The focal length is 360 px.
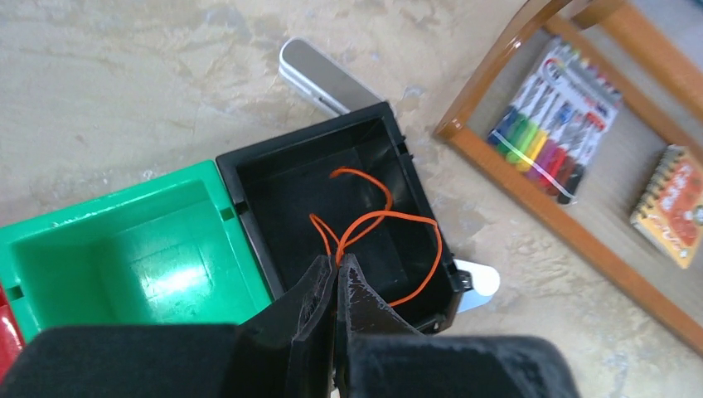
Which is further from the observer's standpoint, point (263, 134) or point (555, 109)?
point (555, 109)

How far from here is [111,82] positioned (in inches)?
10.94

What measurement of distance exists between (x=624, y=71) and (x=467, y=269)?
284mm

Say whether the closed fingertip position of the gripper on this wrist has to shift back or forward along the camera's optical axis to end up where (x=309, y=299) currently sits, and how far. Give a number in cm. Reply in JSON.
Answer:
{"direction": "back", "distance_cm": 5.5}

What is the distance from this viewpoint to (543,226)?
13.98 inches

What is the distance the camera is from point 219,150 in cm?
29.1

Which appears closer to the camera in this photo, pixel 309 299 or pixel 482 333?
pixel 309 299

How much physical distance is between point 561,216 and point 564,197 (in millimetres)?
20

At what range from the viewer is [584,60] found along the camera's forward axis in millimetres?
352

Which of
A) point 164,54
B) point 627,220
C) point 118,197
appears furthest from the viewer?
point 627,220

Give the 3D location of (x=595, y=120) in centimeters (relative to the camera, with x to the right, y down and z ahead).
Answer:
(23.0, -7.9, 34.0)

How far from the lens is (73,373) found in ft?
0.099

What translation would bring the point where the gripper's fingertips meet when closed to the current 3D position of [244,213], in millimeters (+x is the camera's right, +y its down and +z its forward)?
(-60, -18, 66)

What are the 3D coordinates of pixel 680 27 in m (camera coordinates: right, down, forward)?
(0.195, -0.105, 0.213)

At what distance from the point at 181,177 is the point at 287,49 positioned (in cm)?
13.3

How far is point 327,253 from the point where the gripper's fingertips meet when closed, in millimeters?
153

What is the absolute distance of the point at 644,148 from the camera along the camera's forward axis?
378 millimetres

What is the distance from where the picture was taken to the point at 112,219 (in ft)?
0.712

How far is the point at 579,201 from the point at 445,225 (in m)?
0.144

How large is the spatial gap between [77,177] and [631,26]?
0.377 meters

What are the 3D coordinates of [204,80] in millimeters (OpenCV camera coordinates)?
(-127, -101, 294)

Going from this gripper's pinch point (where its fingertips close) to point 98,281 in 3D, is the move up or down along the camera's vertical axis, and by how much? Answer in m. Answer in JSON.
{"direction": "down", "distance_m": 0.031}

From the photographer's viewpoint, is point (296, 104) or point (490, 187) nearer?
point (296, 104)

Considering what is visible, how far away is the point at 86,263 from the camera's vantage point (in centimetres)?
24.3

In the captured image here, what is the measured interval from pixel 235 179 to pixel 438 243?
13.7 centimetres

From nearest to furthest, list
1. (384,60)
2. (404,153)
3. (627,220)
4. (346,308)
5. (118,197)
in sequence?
1. (346,308)
2. (118,197)
3. (404,153)
4. (384,60)
5. (627,220)

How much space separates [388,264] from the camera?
12.23 inches
